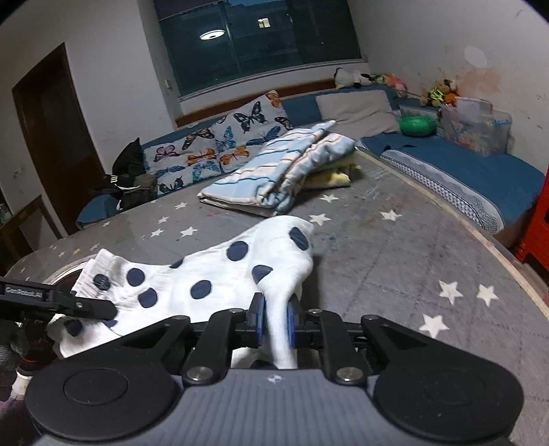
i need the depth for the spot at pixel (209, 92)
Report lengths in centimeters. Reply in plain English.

It's roughly 227 centimetres from the lens.

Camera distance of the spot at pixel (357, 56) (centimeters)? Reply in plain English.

It's about 232 centimetres away.

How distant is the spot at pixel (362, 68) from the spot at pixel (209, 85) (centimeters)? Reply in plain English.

~172 centimetres

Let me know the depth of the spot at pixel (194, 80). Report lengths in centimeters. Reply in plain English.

Depth: 233 centimetres.

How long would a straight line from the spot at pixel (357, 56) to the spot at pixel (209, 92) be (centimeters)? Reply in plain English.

Close to 175 centimetres.

